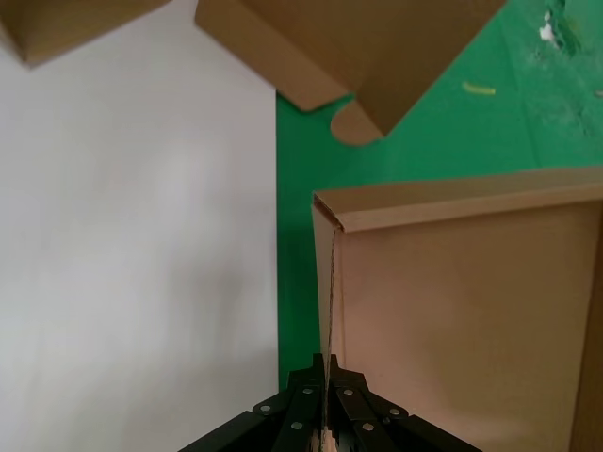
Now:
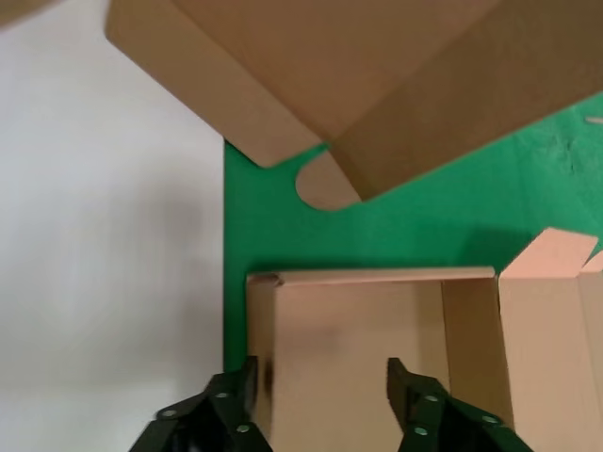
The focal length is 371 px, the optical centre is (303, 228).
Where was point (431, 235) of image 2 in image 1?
[447, 174]
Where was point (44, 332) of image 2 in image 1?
[154, 205]
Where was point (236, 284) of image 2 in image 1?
[286, 191]
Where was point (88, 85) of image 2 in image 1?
[183, 53]
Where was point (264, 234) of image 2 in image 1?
[306, 159]
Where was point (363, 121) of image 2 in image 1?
[377, 64]
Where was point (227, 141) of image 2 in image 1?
[278, 93]
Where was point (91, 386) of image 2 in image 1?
[183, 245]
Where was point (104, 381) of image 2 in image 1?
[192, 244]
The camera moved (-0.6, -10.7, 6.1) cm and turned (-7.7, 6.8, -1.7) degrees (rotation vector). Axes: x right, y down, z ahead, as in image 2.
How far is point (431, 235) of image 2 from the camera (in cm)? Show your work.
In image 1: (447, 174)
Lens distortion: small
Corrected for the turn = (447, 174) rotated by (7.7, -6.8, 1.7) degrees = (404, 129)
Shift in y = 129 − 235 = -106 px
Pixels from centre = 129 − 228 = -99 px
Depth = (focal length × move down − pixels from centre × move ahead) / shift = (371 × (-10.7) − (-99) × 6.1) / (-106) = (-3969.7 − (-603.9)) / (-106) = -3365.8 / (-106) = 31.8 cm
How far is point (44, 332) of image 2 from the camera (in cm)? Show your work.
In image 1: (154, 205)
Lens distortion: small
Corrected for the turn = (154, 205) rotated by (7.7, -6.8, 1.7) degrees = (98, 146)
Shift in y = 146 − 332 = -186 px
Pixels from centre = 146 − 228 = -82 px
Depth = (focal length × move down − pixels from centre × move ahead) / shift = (371 × (-10.7) − (-82) × 6.1) / (-186) = (-3969.7 − (-500.2)) / (-186) = -3469.5 / (-186) = 18.7 cm
